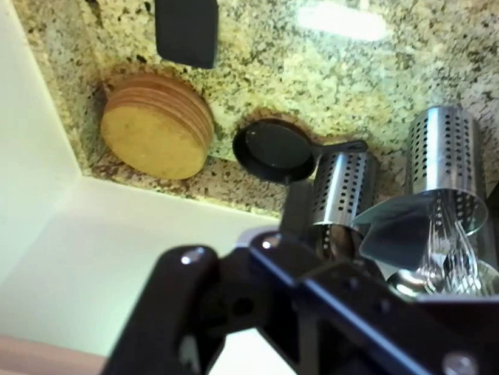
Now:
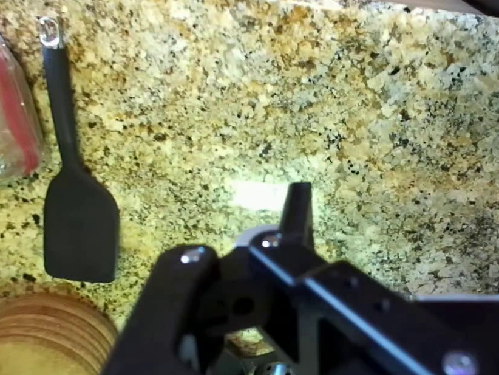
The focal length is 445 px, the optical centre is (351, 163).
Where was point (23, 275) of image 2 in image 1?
[136, 56]
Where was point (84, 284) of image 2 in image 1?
[186, 69]
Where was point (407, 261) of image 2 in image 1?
[465, 79]
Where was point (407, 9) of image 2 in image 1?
out of view
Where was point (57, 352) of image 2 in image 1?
[171, 120]
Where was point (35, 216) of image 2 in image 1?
[147, 3]
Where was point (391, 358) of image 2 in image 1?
on the gripper
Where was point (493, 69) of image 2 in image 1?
out of view
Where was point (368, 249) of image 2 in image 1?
[432, 65]
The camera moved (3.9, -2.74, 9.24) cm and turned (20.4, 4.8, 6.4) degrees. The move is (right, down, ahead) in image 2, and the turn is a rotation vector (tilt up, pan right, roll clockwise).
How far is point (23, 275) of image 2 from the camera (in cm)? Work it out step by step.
In image 1: (136, 56)
Lens distortion: small
With the camera's turn undone = (136, 56) rotated by (-20.4, -4.8, -6.4) degrees = (89, 243)
Parallax in x = 89 − 23 = 66 px
Pixels from centre = 89 − 351 = -262 px
Depth = (focal length × move right − pixels from centre × move ahead) / parallax = (445 × 3.9 − (-262) × 9.24) / 66 = (1735.5 − (-2420.88)) / 66 = 4156.38 / 66 = 63.0 cm
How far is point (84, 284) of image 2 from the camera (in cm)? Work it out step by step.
In image 1: (186, 69)
Lens distortion: small
With the camera's turn undone = (186, 69) rotated by (-20.4, -4.8, -6.4) degrees = (142, 250)
Parallax in x = 142 − 84 = 58 px
Pixels from centre = 142 − 351 = -209 px
Depth = (focal length × move right − pixels from centre × move ahead) / parallax = (445 × 3.9 − (-209) × 9.24) / 58 = (1735.5 − (-1931.16)) / 58 = 3666.66 / 58 = 63.2 cm
